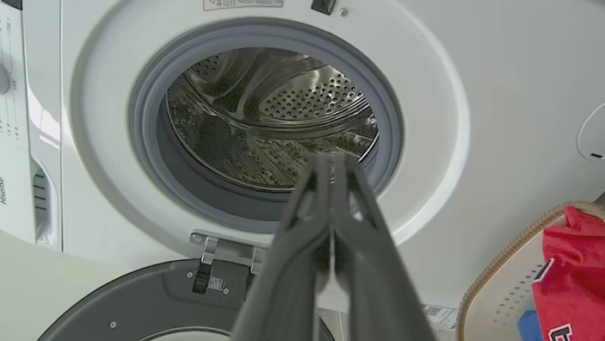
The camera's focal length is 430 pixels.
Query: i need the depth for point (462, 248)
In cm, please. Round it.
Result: 65 centimetres
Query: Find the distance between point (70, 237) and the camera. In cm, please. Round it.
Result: 66 centimetres
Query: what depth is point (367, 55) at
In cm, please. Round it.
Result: 46 centimetres
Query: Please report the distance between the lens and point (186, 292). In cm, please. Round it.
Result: 63 centimetres
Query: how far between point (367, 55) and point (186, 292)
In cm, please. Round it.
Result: 42 centimetres
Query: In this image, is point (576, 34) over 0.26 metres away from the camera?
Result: Yep
